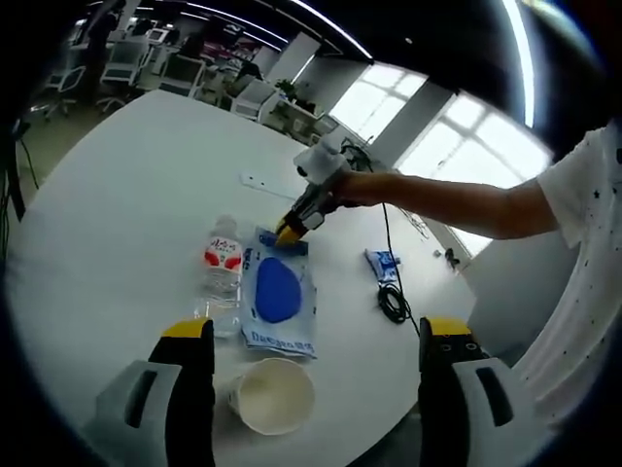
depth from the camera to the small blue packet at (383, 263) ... 534 millimetres
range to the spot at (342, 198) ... 339 millimetres
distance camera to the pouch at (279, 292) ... 288 millimetres
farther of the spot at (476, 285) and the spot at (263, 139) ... the spot at (476, 285)
